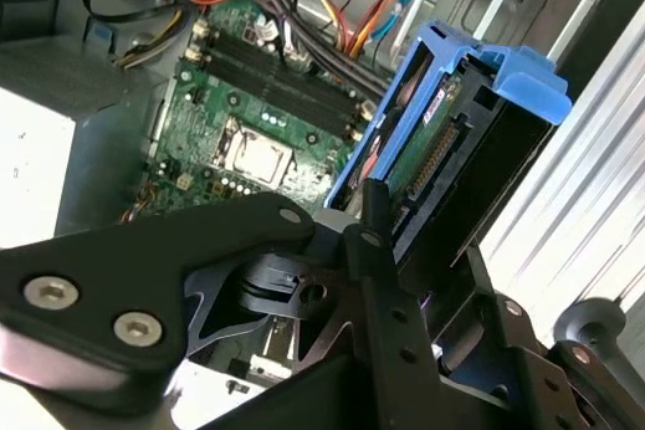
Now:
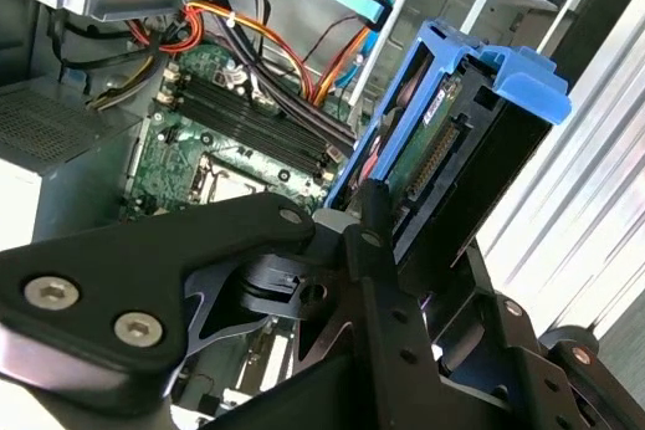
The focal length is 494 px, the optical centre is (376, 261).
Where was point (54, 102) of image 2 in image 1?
[79, 58]
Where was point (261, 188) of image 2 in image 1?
[288, 152]
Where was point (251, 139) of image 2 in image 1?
[280, 100]
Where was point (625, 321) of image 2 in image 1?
[633, 311]
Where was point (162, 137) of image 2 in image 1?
[189, 97]
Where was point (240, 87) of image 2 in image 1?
[270, 44]
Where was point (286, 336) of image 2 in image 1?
hidden
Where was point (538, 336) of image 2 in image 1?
[564, 308]
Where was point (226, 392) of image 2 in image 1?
[254, 358]
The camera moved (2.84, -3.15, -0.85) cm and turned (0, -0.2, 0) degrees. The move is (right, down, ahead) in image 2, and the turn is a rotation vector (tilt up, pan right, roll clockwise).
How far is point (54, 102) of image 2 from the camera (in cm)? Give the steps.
Match in image 1: (79, 58)
Lens distortion: small
Corrected for the turn = (79, 58) rotated by (0, 0.2, 0) degrees = (81, 58)
Disparity in y = 58 - 102 = -44 px
Pixels from centre = 58 - 261 = -203 px
Depth = (focal length * move down - pixels from centre * move ahead) / disparity = (494 * (-3.15) - (-203) * (-0.85)) / (-44) = (-1556.1 - 172.55) / (-44) = -1728.65 / (-44) = 39.3 cm
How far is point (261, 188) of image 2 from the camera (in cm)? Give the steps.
Match in image 1: (288, 152)
Lens distortion: small
Corrected for the turn = (288, 152) rotated by (0, 0.2, 0) degrees = (290, 152)
Disparity in y = 152 - 188 = -36 px
Pixels from centre = 152 - 261 = -109 px
Depth = (focal length * move down - pixels from centre * move ahead) / disparity = (494 * (-3.15) - (-109) * (-0.85)) / (-36) = (-1556.1 - 92.65) / (-36) = -1648.75 / (-36) = 45.8 cm
